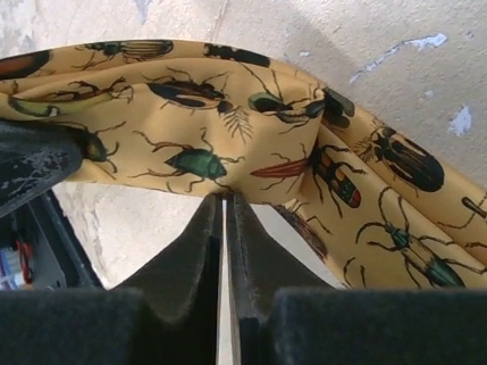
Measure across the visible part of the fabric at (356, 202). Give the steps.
True size ≈ 4.6 cm
Edges: (329, 267), (389, 126)
Size in pixels = √((389 - 329)² + (267 - 126)²) = 153 px
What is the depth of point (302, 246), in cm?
17.0
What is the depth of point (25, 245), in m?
0.375
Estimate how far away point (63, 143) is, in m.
0.125
